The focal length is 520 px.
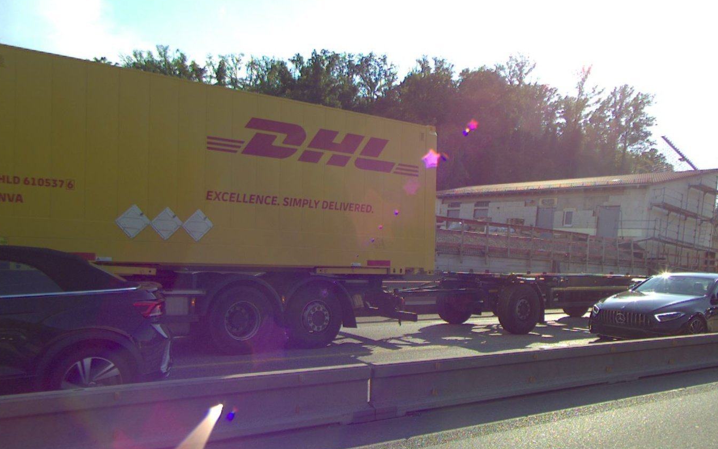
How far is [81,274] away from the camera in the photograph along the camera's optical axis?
4705mm

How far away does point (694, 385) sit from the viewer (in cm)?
667

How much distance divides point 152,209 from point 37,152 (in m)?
1.55

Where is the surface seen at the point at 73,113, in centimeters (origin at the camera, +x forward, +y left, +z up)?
(696, 379, 140)

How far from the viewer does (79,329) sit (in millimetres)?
4541

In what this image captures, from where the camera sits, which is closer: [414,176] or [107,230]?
[107,230]

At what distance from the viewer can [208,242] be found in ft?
25.6

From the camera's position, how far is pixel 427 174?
397 inches

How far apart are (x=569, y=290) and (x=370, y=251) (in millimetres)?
8812

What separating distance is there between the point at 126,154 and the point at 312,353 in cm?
384

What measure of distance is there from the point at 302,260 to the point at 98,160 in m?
3.33

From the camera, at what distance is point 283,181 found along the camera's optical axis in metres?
8.52

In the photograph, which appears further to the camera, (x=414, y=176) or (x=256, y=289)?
(x=414, y=176)

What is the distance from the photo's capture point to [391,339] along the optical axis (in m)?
9.65

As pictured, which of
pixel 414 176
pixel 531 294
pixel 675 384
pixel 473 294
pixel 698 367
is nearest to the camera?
pixel 675 384

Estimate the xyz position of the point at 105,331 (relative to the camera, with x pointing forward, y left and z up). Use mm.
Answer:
(4613, 2295, -922)

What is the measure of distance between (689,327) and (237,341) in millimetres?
6934

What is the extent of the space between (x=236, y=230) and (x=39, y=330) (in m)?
3.84

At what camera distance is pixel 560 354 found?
21.4 ft

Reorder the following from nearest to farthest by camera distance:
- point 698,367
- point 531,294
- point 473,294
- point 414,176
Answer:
point 698,367, point 414,176, point 531,294, point 473,294

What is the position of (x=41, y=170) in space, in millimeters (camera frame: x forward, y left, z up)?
(6711, 4087, 669)

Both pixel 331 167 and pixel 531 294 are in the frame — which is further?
pixel 531 294

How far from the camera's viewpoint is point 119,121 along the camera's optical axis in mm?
7258
